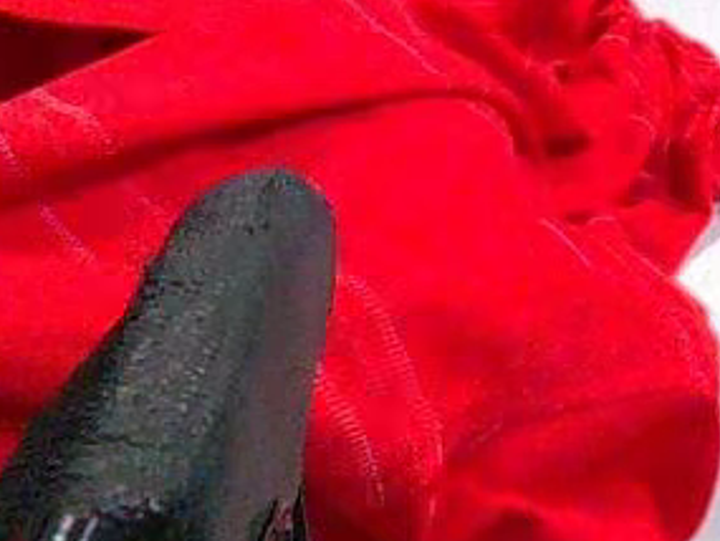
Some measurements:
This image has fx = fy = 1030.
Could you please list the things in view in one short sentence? A crumpled red cloth with pale stitching, a dark rounded gripper finger and a bit of white background are in view.
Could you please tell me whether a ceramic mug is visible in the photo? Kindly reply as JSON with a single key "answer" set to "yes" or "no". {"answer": "no"}
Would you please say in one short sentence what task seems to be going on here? The gripper seems to be handling a piece of fabric, perhaps to fold or move it.
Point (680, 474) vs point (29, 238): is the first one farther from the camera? Yes
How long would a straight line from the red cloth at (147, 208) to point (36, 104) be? 2.4 cm
